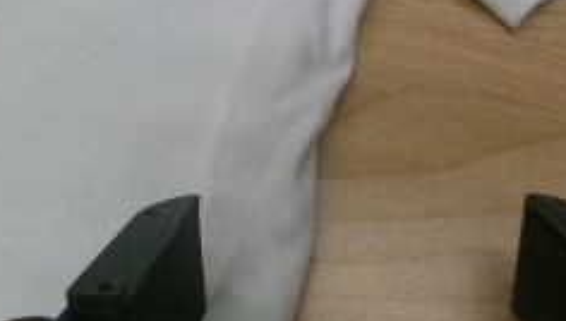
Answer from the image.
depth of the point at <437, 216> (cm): 11.3
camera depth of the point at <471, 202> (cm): 11.4
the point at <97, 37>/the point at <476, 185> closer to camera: point at <476, 185>
